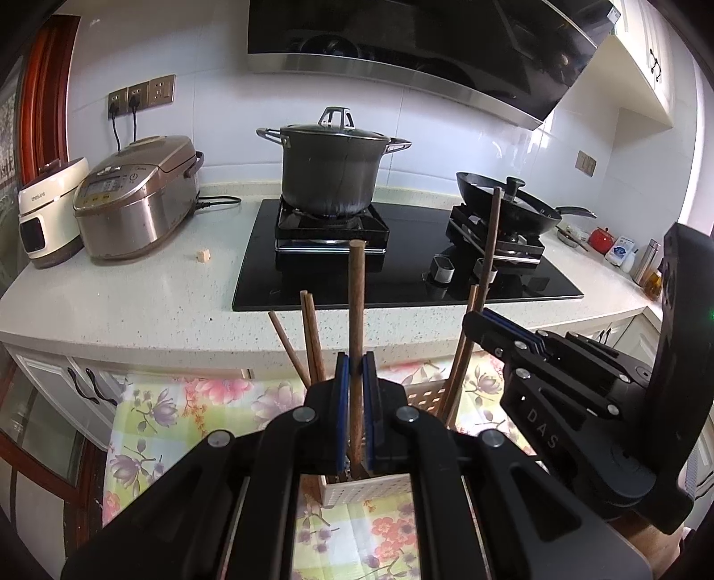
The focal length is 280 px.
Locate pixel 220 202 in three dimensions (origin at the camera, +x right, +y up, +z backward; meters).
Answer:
(-0.354, 0.239, -0.631)

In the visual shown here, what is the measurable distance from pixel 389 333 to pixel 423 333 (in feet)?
0.17

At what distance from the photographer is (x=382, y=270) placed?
49.3 cm

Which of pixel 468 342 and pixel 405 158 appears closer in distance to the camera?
pixel 468 342

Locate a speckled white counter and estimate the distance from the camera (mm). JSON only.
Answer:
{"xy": [134, 295], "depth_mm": 355}

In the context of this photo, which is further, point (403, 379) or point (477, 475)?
point (403, 379)

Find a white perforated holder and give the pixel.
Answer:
(371, 489)

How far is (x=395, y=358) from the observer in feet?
1.24

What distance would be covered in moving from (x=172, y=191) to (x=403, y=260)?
1.632 feet

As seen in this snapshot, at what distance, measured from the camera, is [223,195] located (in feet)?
2.37

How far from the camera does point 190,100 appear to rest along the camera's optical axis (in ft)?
1.74

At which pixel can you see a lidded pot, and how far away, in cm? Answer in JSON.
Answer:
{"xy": [333, 170], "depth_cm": 43.1}

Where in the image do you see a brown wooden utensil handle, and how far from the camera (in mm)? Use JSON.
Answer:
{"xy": [357, 290], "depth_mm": 111}

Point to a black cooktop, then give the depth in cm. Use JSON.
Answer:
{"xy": [402, 272], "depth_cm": 49.3}

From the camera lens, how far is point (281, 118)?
0.64 m

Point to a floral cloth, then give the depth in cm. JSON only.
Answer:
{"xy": [179, 411], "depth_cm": 31.4}

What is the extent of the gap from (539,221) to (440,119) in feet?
1.51

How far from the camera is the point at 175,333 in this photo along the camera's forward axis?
0.31 m

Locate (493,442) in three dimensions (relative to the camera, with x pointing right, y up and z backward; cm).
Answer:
(4.0, -4.3, -6.3)

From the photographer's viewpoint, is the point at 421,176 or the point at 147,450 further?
the point at 421,176

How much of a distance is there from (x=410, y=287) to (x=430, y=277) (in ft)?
0.19

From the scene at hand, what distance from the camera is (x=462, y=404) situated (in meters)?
0.40

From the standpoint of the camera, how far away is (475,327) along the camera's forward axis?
162 mm
